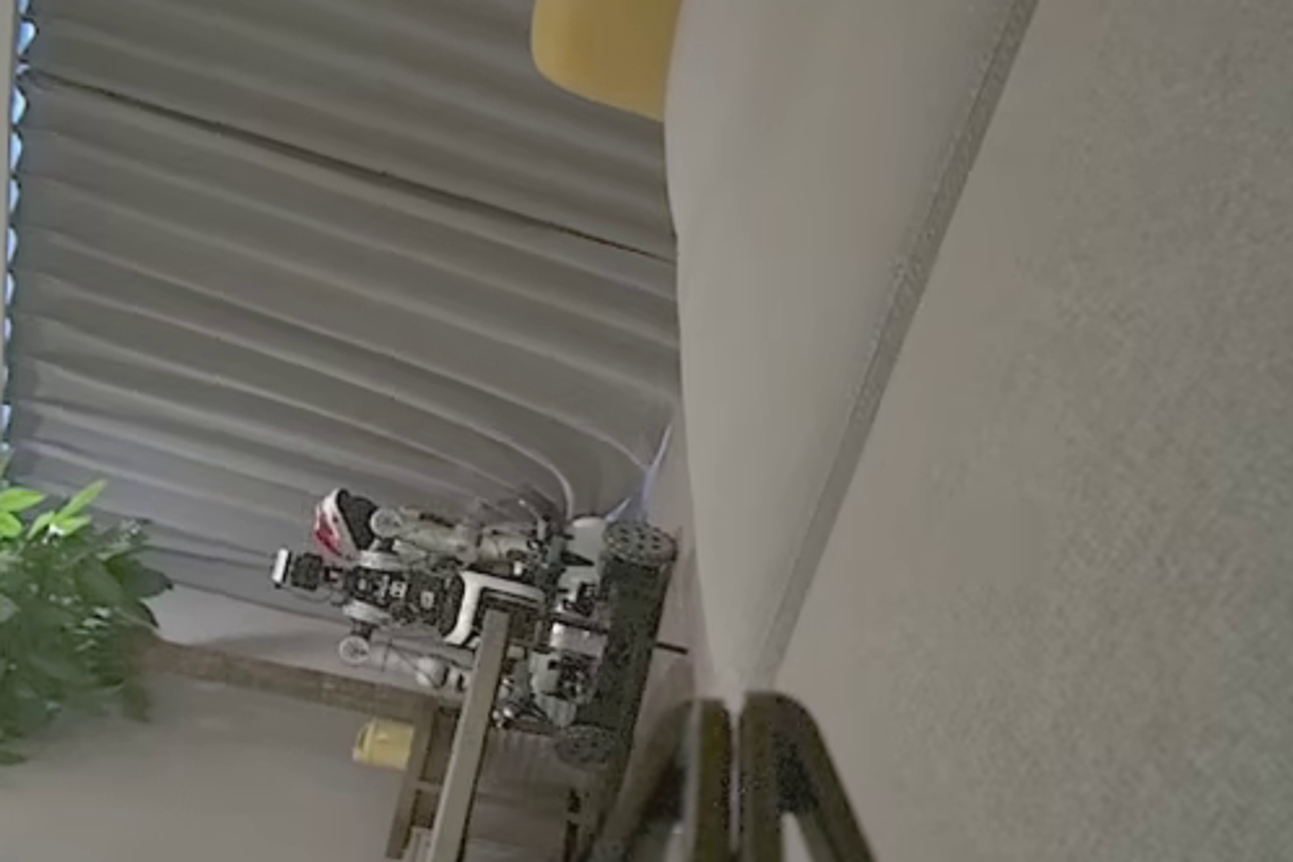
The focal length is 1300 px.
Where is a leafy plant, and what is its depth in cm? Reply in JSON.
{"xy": [40, 582], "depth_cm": 357.5}
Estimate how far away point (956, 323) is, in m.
0.437
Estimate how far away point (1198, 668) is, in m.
0.247
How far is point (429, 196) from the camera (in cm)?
401.8
